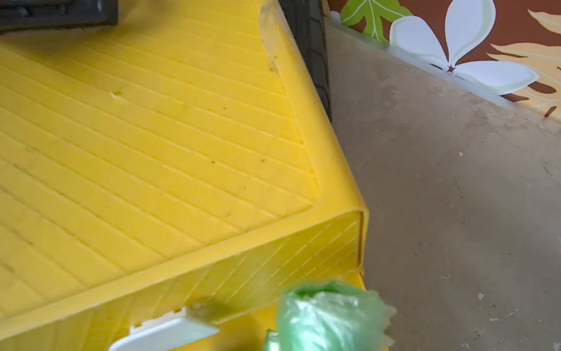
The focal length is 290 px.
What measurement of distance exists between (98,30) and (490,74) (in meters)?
0.456

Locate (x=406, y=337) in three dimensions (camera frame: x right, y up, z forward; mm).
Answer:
(123, -147, 254)

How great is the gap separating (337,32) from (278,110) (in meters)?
0.445

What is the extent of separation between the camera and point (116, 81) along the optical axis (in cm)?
16.8

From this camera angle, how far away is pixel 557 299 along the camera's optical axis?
0.236 meters

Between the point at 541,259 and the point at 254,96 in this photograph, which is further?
the point at 541,259

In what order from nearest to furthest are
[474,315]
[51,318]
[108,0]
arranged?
[51,318] → [108,0] → [474,315]

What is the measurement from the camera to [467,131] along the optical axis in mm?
356

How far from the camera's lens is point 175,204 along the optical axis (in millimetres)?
119

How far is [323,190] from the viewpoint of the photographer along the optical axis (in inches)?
4.01

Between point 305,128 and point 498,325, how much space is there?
0.907 feet

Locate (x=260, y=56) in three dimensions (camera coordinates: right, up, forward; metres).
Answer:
(-0.009, 0.054, 0.152)

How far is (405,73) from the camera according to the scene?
16.97 inches

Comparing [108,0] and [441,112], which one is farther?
[441,112]

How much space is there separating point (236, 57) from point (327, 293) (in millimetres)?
120

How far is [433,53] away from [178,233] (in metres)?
0.478

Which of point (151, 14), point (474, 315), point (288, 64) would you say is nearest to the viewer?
point (288, 64)

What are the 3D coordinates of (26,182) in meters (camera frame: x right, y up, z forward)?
(-0.108, -0.004, 0.143)

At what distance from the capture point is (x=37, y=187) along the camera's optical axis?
0.140 m

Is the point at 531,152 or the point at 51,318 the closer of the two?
the point at 51,318

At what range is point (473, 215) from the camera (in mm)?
299

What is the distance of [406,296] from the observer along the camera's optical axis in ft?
0.895

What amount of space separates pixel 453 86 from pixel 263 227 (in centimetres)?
41.5
